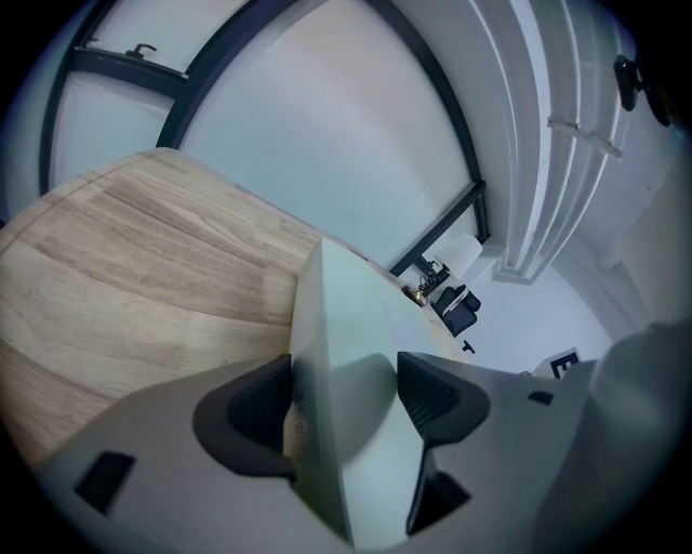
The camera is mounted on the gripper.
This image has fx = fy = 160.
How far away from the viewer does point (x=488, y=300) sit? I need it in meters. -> 2.100 m.
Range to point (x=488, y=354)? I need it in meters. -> 1.896 m.
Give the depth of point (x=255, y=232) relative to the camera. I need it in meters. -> 0.254 m.
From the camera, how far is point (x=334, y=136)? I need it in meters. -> 0.613 m.
